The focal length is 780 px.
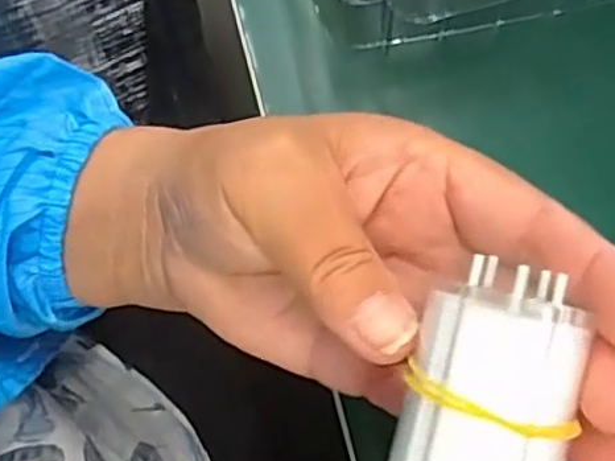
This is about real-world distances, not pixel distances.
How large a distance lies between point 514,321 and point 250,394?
1.068 ft

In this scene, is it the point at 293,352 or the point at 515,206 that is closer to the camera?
the point at 515,206

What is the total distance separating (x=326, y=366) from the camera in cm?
22.8

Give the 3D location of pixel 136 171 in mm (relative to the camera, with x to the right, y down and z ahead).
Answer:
(-56, -20, 256)

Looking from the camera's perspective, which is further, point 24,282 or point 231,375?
point 231,375

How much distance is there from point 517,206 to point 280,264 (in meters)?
0.061

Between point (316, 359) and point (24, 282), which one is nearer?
point (316, 359)

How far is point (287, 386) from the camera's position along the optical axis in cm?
47.2

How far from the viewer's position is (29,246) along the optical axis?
0.894ft

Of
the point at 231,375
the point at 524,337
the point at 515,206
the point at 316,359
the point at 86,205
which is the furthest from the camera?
the point at 231,375

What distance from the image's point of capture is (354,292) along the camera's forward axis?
19.1cm

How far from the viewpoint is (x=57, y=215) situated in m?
0.266

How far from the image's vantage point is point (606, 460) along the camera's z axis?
0.580ft

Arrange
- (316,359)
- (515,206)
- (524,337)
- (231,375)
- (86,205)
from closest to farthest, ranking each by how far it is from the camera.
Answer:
(524,337) < (515,206) < (316,359) < (86,205) < (231,375)

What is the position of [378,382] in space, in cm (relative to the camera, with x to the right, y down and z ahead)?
(2.0, 4.3, 22.2)

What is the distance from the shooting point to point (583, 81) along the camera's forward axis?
356mm

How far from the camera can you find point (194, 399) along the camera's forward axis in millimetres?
471

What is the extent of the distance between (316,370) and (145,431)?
7.80 inches

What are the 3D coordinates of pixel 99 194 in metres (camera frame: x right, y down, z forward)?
(-0.070, -0.012, 0.262)

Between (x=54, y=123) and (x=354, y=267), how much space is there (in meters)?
0.135

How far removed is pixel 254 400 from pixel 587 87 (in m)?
0.261

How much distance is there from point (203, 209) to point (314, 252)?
0.118 feet

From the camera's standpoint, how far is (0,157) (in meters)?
0.269
